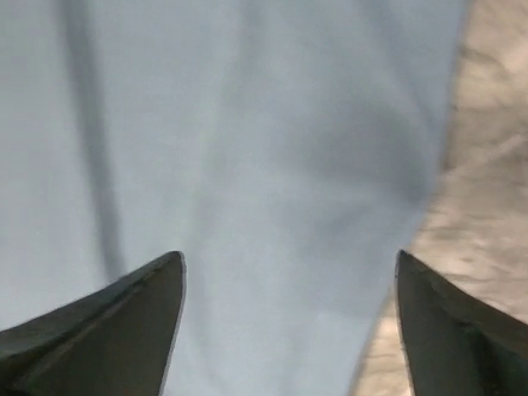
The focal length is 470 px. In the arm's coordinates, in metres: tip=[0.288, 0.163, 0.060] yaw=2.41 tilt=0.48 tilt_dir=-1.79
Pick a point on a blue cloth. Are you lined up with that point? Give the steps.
Blue cloth: at (217, 92)
Going straight down, the gripper lands at: (324, 195)
Offset right in the image ≈ -0.044 m
Offset up in the image ≈ 0.041 m
Image right, in the arm's axes = (cos(yaw), sin(yaw)) = (cos(2.41), sin(2.41)) = (-0.744, 0.668)
Image up, in the arm's axes = (-sin(yaw), cos(yaw)) = (-0.668, -0.744)
Move = offset right × image right + offset up × image up = -0.044 × (-0.744, 0.668) + 0.041 × (-0.668, -0.744) = (0.005, -0.060) m
Target = tip + move = (0.288, 0.163) + (0.005, -0.060) = (0.293, 0.103) m
Length of the move = √(0.005² + (-0.060)²) = 0.060 m
Lined up (within 0.02 m)? 0.060 ≥ 0.02, so no
